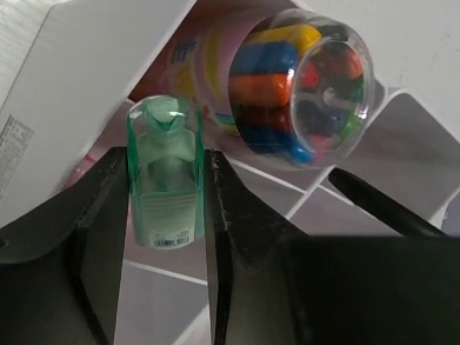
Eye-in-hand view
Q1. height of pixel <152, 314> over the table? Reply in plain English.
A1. It's 58mm up.

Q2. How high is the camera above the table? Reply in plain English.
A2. The camera is at 233mm.

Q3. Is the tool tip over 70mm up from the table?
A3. Yes

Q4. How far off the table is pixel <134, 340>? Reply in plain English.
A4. Its height is 59mm.

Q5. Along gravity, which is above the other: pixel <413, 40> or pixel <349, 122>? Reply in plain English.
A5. It's pixel <349, 122>.

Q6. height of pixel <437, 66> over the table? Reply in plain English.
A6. It's 0mm up.

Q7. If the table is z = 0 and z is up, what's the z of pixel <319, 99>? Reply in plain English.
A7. It's 152mm up.

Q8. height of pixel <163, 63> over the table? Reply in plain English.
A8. Its height is 99mm.

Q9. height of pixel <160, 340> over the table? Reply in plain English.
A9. Its height is 69mm.

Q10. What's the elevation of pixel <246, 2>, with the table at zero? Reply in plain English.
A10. Its height is 125mm.

